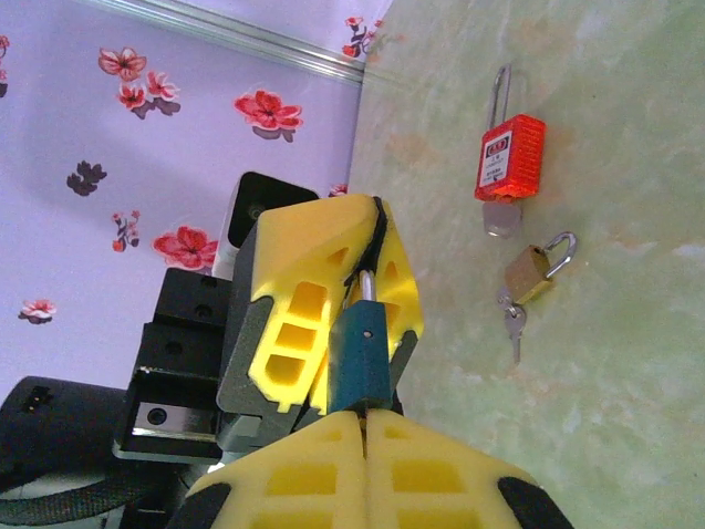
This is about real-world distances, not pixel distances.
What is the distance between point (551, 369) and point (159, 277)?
0.616 metres

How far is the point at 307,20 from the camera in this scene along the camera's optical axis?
2.330 feet

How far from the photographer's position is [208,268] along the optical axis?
0.705 m

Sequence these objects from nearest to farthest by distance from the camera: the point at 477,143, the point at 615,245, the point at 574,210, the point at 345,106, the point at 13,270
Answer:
the point at 615,245, the point at 574,210, the point at 477,143, the point at 13,270, the point at 345,106

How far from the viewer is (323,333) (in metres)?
0.120

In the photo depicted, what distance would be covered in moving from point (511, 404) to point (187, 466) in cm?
17.3

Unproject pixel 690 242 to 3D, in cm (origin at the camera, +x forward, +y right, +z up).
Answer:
(16.5, 13.1, 0.8)

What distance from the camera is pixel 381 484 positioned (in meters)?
0.063

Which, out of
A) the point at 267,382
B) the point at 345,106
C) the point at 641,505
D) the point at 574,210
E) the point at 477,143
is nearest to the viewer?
the point at 267,382

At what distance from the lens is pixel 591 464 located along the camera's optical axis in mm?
189

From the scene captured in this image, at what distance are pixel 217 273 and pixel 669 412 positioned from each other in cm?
19.3

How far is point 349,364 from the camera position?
0.308 ft

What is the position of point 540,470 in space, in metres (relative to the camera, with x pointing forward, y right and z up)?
(0.215, 0.095, -0.105)

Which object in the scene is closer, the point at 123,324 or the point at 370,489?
the point at 370,489

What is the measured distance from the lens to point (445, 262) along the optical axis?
0.347 meters

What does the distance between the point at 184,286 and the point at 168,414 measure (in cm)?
4.7

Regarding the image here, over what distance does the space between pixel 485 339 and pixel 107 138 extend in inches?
26.20

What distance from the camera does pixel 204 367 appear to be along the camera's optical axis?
15.0 cm

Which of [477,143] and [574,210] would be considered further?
[477,143]

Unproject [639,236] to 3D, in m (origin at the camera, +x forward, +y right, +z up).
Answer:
(0.187, 0.126, 0.012)

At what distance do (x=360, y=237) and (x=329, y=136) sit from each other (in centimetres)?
72.0

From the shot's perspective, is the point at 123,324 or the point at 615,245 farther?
the point at 123,324

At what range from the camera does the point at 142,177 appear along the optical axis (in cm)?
68.8
